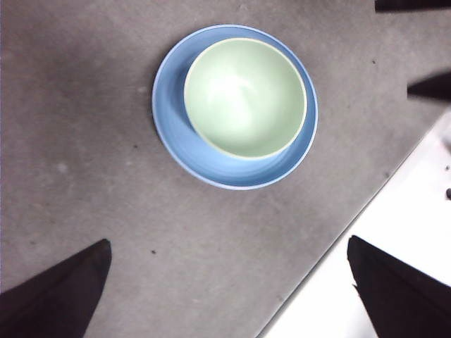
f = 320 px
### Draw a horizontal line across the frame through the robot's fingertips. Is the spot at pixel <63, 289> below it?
Yes.

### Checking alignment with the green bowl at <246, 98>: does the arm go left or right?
Right.

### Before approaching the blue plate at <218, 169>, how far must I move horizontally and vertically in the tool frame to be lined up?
Left 1.5 cm, then down 6.3 cm.

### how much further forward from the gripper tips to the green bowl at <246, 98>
Roughly 30.2 cm.

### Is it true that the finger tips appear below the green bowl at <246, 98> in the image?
Yes.

